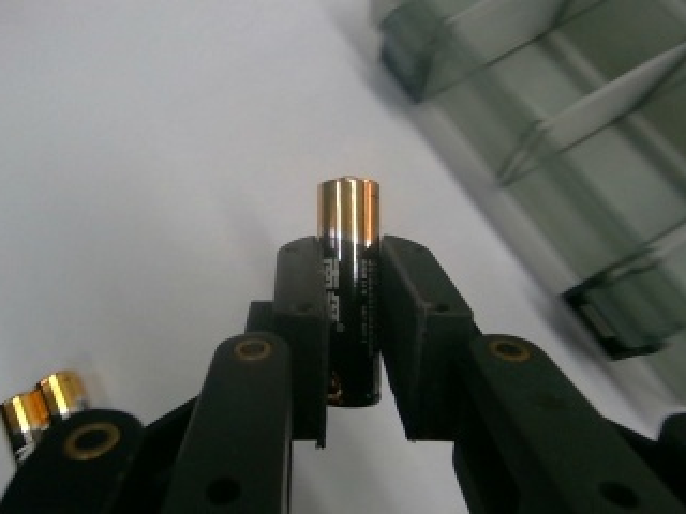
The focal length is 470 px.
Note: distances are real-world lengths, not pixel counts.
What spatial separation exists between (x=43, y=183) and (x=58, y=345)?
7.1cm

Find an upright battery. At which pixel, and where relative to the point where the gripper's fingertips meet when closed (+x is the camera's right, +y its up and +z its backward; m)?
(348, 290), offset (0.001, -0.001, 0.014)

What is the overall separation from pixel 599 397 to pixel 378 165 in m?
0.114

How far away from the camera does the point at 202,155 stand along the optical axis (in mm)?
192

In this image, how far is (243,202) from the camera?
0.186m

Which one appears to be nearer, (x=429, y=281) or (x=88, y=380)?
(x=429, y=281)

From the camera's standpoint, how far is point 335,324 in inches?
3.84

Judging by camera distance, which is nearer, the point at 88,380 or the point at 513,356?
the point at 513,356

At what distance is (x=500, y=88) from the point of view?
0.498 ft

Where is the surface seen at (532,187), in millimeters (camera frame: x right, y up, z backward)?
(65, 24, -166)

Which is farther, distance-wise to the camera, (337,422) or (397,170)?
(397,170)

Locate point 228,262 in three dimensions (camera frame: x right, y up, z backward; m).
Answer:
(-0.045, -0.002, -0.178)

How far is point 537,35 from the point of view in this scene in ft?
0.666

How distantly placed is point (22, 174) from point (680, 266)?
262 mm

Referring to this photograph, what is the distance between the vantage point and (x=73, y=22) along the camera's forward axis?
8.36 inches

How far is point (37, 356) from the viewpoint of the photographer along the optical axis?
16.8 cm

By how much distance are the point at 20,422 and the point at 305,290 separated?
13.0cm

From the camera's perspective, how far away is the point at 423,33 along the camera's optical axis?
0.165 metres
